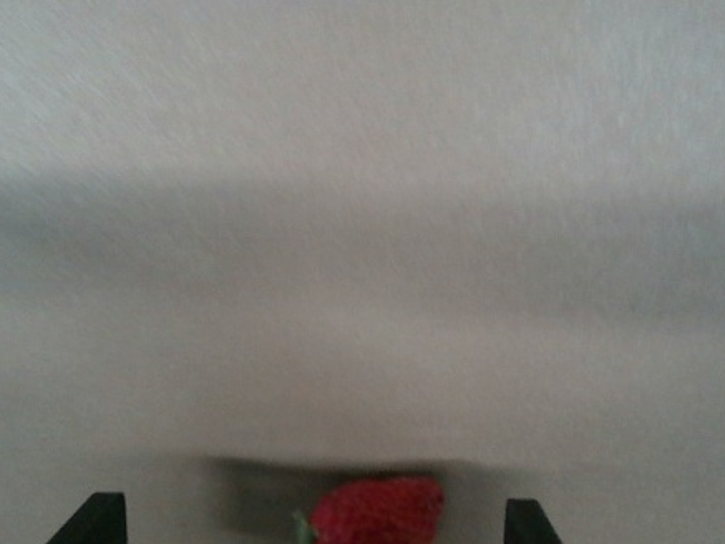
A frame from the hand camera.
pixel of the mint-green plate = not found
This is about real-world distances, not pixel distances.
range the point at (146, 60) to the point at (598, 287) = 4.7 in
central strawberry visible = yes
